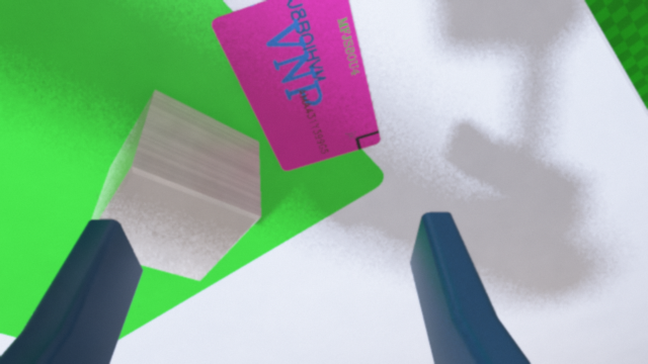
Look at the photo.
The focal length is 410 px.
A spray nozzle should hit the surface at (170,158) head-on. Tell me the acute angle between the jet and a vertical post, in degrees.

90°.

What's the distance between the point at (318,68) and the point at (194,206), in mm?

79 mm.

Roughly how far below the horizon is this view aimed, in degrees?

45°.

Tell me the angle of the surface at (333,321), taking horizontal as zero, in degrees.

0°.

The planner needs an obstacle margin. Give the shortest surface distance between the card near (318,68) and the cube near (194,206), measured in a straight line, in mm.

4 mm.

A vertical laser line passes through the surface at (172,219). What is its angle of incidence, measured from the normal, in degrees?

0°.

